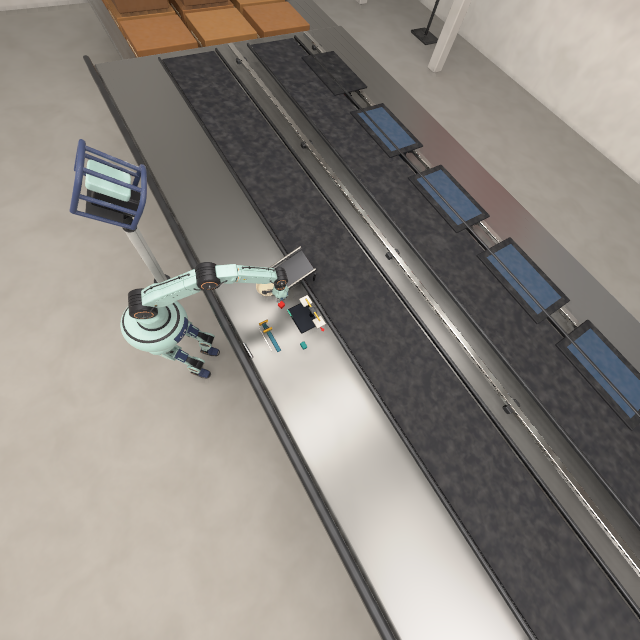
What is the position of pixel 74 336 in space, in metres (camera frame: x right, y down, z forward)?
(-2.062, 0.139, 2.344)

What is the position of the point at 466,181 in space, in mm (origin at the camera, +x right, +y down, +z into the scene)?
(1268, -1198, 2414)

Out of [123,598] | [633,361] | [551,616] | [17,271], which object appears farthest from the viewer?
[17,271]

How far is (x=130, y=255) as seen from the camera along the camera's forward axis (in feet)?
8.819

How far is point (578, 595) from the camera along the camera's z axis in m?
1.325

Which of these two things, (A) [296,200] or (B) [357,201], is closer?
(A) [296,200]

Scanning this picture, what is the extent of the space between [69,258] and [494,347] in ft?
11.851

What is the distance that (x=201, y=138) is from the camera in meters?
2.219

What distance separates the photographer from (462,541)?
1.391 meters

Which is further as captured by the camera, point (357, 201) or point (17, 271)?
point (17, 271)

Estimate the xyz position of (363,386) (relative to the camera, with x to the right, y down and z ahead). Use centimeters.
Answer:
(25.3, 38.7, 162.5)

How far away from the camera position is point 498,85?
4.711 meters

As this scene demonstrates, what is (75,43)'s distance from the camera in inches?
148.55

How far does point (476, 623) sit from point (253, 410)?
1747mm

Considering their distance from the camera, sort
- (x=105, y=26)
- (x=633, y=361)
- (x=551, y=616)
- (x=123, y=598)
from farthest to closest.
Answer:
(x=105, y=26) → (x=633, y=361) → (x=123, y=598) → (x=551, y=616)

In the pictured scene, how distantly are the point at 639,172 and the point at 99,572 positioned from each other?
7.541 metres

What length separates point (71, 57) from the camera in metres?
3.657

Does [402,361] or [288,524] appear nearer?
[402,361]

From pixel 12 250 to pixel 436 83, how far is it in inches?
236.01

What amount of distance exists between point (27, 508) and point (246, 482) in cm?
144.2

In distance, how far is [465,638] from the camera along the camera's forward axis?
4.103 feet

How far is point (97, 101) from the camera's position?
11.196 ft

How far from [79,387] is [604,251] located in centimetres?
580.4
